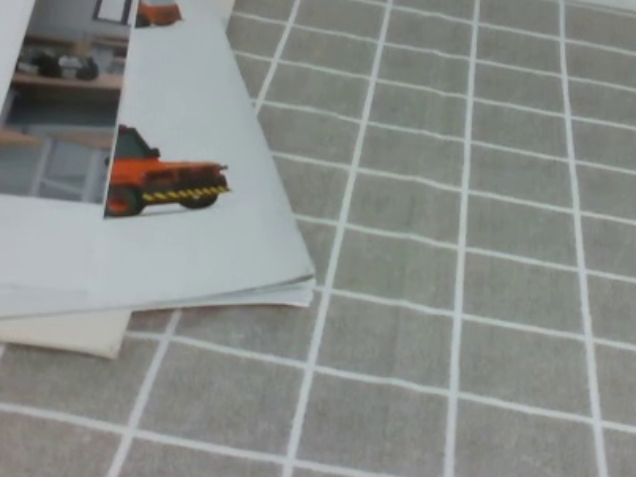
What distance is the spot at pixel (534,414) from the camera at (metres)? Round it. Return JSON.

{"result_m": 0.33}

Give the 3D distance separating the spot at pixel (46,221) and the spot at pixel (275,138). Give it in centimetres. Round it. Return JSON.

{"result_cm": 12}

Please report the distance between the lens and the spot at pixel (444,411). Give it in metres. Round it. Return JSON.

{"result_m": 0.32}

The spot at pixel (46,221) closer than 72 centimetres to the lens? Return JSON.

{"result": true}

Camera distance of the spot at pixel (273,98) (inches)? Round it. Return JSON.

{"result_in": 18}

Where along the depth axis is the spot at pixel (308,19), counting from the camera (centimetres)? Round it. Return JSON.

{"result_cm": 51}

